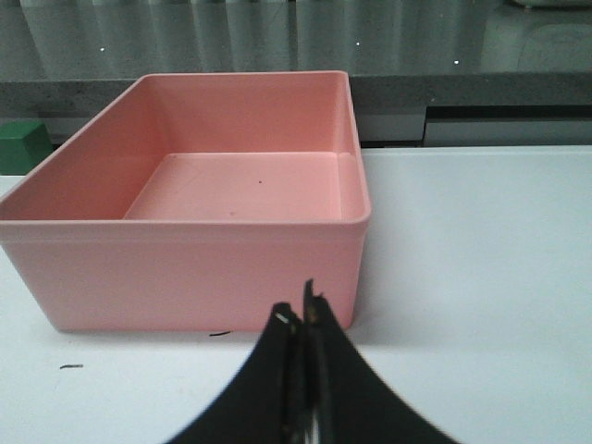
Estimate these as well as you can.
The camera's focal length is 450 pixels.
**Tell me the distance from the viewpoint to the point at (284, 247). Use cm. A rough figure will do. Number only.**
28

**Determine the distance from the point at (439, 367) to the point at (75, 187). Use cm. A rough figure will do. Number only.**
31

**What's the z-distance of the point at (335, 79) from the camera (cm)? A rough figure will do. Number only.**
53

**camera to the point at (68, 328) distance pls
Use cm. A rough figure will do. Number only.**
33

